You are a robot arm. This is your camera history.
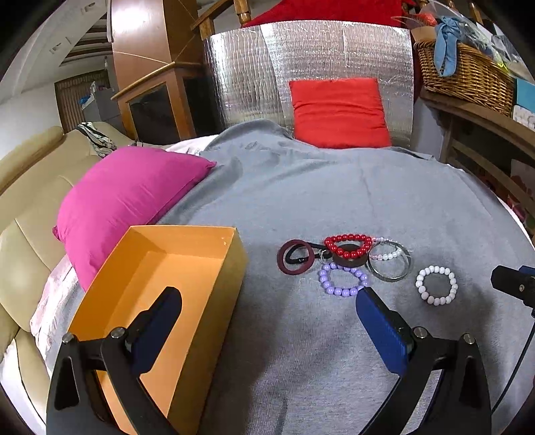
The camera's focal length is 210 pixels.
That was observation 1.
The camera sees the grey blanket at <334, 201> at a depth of 36.9 cm.
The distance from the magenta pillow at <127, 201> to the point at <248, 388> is 36.6 cm.
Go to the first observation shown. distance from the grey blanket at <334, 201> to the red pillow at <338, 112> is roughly 55.9 cm
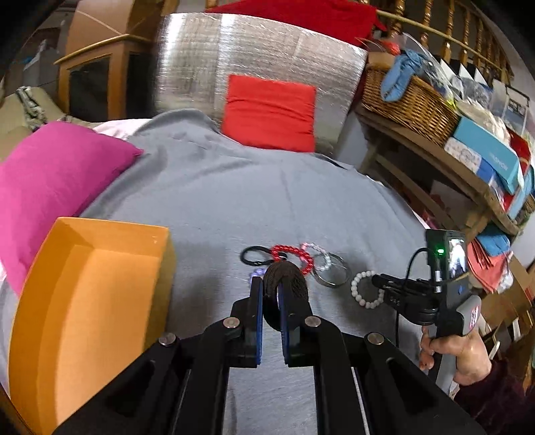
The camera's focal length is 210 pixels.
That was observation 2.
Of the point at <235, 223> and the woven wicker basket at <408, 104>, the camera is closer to the point at <235, 223>.
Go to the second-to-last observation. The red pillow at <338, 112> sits 69.9 cm from the camera.
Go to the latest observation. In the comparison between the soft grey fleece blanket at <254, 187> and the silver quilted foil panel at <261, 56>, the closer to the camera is the soft grey fleece blanket.
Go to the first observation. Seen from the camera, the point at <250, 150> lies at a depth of 55.8 cm.
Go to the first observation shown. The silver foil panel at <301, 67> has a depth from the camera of 71.7 cm.
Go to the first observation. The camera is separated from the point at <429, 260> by 22.2 cm.
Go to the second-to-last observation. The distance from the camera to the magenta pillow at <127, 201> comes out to 32.5 cm.
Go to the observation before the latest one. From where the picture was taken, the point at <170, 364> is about 17.6 cm away.
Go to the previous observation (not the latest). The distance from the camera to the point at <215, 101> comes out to 89.7 cm.
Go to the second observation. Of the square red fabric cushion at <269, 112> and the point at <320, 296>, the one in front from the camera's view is the point at <320, 296>.
